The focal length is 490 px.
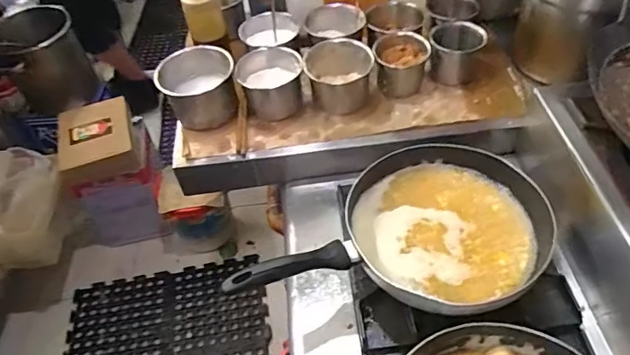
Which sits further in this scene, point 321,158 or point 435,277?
point 321,158

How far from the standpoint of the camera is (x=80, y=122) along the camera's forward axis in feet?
4.88

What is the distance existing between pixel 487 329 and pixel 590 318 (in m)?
0.21

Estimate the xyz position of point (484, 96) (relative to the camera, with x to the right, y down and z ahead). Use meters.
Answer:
(0.304, -0.146, 0.882)

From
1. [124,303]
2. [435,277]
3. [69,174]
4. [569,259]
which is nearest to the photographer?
[435,277]

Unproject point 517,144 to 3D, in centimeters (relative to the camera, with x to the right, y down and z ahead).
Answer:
(36.0, -5.8, 87.2)

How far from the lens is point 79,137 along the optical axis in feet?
4.77

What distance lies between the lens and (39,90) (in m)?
1.64

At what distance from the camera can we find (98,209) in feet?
5.18

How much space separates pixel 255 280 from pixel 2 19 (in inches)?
58.64

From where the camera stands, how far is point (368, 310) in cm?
71.5

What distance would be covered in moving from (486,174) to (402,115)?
19.1 centimetres

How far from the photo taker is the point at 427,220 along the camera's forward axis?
73.9 centimetres

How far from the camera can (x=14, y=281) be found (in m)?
1.56

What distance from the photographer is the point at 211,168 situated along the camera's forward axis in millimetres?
870

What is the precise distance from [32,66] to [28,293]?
0.70m

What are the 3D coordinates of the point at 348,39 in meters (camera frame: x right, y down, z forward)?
(0.062, -0.252, 0.896)

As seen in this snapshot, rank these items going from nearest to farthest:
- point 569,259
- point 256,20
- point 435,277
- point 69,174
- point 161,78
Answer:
point 435,277 < point 569,259 < point 161,78 < point 256,20 < point 69,174

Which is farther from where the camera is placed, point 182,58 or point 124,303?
point 124,303

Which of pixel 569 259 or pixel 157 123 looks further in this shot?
pixel 157 123

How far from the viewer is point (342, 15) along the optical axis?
3.185 ft

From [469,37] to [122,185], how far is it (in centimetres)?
111.3

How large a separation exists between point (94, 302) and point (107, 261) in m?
0.14
